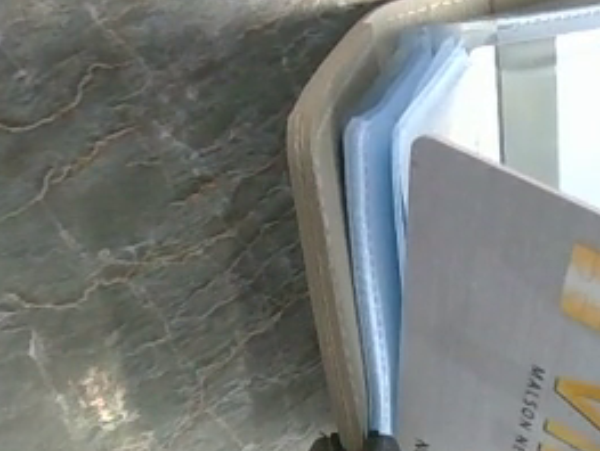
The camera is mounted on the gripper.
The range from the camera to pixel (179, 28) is 0.16 m.
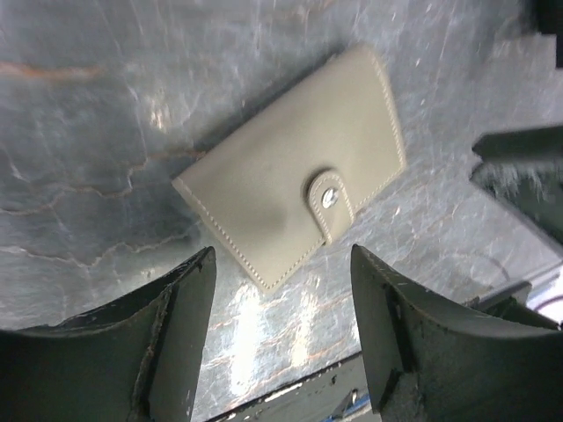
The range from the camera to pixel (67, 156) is 0.11 m.
